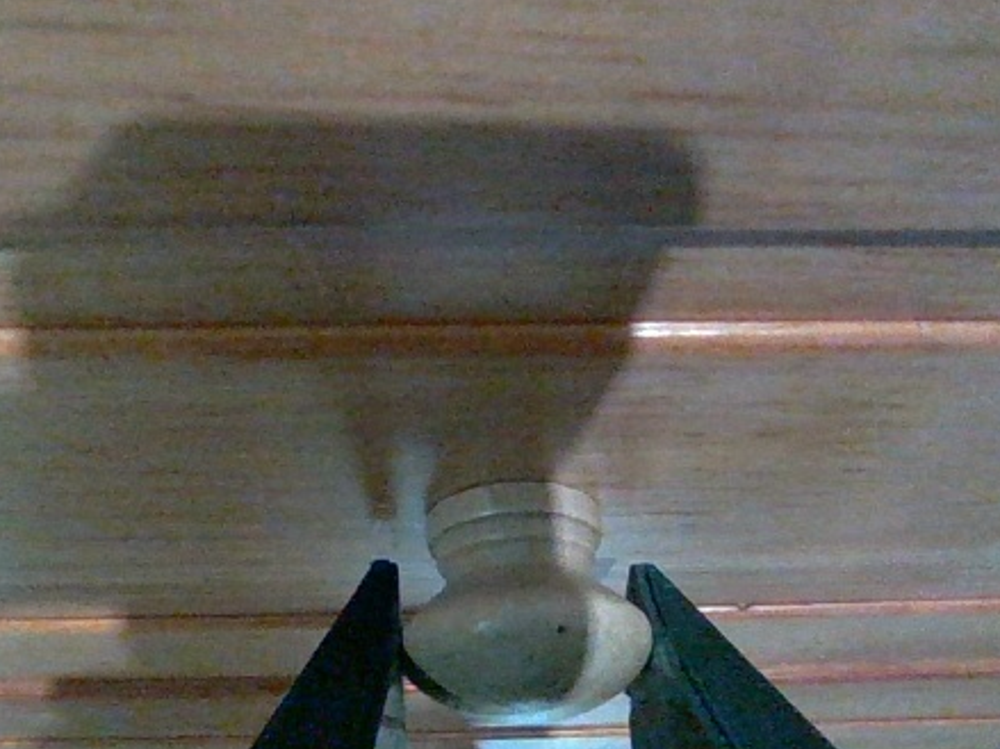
Is 9 mm more than the distance from the fingertips to the round wooden knob at (522, 638)? Return a boolean.
false
